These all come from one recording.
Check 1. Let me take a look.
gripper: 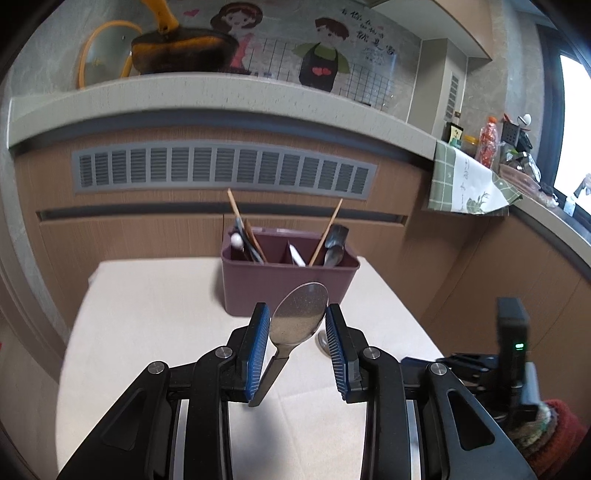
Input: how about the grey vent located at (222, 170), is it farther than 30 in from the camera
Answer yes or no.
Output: no
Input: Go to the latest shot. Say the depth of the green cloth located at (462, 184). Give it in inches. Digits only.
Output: 18.9
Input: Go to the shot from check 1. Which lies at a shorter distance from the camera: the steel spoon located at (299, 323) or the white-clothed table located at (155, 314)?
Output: steel spoon
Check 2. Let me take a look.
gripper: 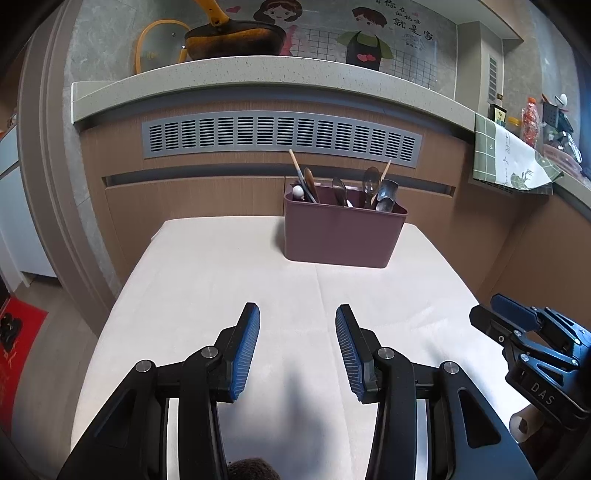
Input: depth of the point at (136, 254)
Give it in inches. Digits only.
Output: 19.6
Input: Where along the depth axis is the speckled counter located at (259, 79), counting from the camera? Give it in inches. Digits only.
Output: 12.0
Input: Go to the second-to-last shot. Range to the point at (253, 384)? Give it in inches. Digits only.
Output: 2.8
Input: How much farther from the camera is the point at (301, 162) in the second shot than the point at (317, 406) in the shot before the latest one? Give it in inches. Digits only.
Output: 7.9
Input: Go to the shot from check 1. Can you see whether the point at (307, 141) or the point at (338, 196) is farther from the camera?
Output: point at (338, 196)
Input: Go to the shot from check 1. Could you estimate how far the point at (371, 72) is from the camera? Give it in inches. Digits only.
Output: 30.6
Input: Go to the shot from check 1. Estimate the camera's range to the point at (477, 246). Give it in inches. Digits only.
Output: 25.8
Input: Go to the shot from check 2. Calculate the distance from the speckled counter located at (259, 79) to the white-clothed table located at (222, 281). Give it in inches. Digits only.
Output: 13.3
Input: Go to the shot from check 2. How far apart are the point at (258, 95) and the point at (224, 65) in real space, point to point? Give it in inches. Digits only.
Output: 3.5
